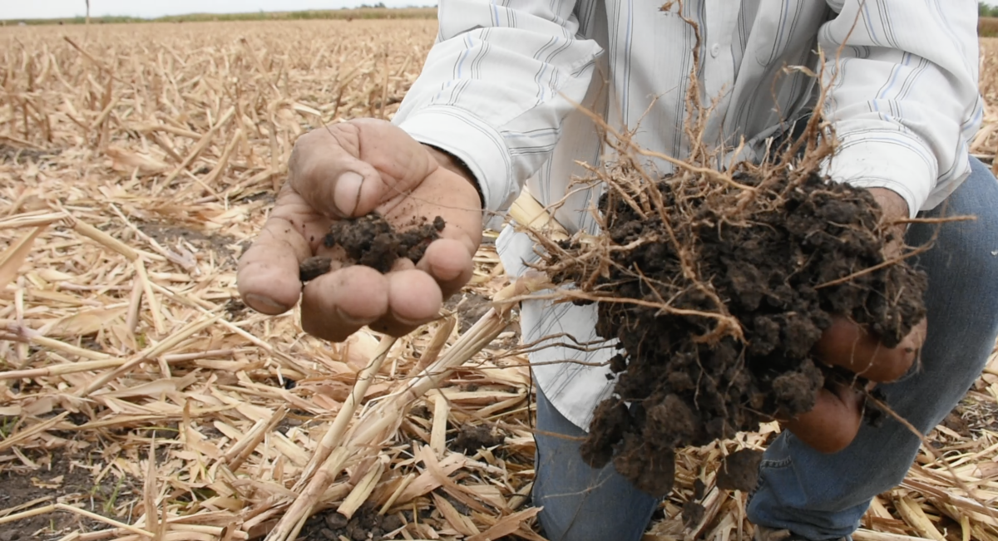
the clump of soil at (725, 302) breadth (centimeters): 16.6
proximity winner the shirt cuff at (469, 149) vs the clump of soil at (725, 302): clump of soil
